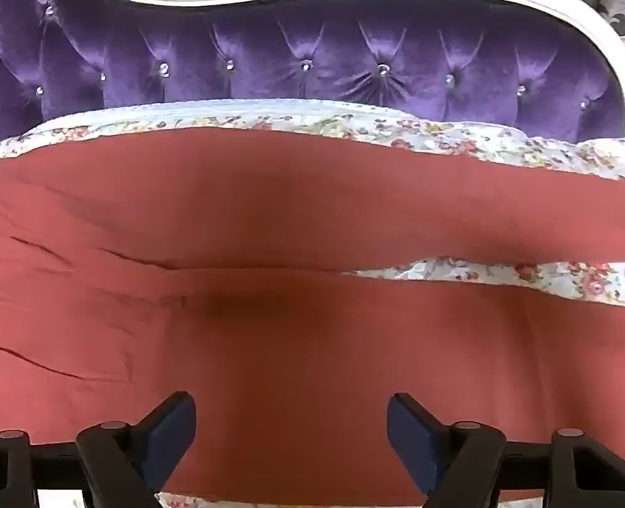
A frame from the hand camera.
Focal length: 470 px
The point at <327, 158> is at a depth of 19.3 inches.
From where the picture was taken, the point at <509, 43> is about 20.4 inches away.
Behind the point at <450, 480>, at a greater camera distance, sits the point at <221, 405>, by 8.9 inches.
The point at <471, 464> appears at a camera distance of 3.1 inches.
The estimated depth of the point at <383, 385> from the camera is 12.3 inches.
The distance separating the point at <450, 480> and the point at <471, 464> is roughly 0.3 inches.
